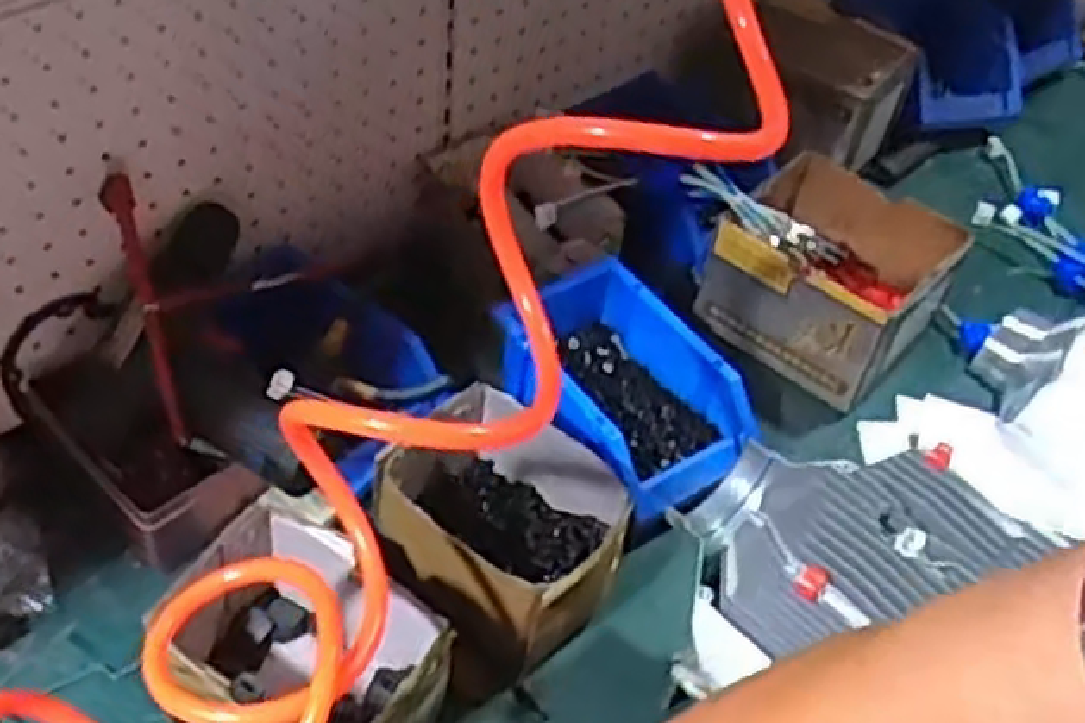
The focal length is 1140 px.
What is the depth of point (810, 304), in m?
0.835
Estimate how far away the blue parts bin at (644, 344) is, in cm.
80.9
